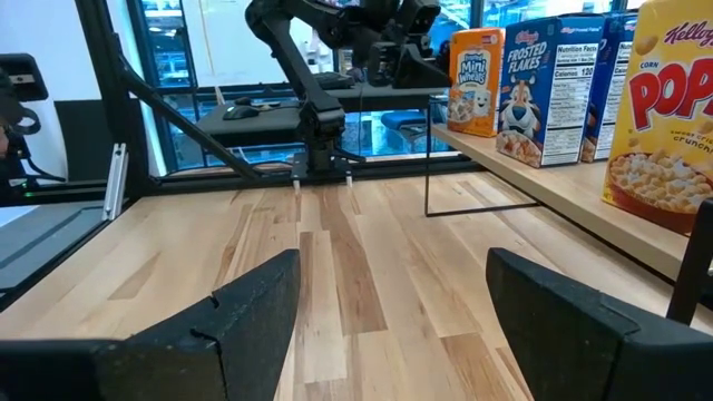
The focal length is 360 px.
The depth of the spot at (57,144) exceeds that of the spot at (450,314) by 259.1 cm.
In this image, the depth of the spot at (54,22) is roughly 274.7 cm.
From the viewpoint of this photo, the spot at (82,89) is 294.2 cm away.
